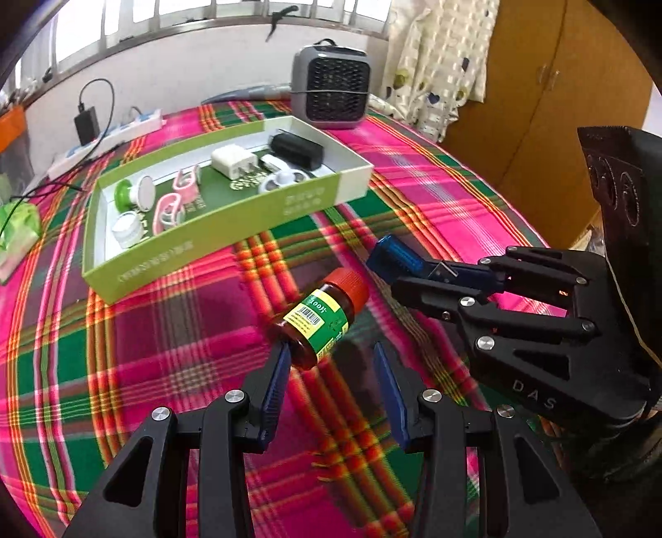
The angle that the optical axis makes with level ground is 51 degrees.
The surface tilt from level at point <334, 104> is 84 degrees.
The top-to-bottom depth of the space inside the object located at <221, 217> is 1.3 in.
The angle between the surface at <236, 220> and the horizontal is 88 degrees.
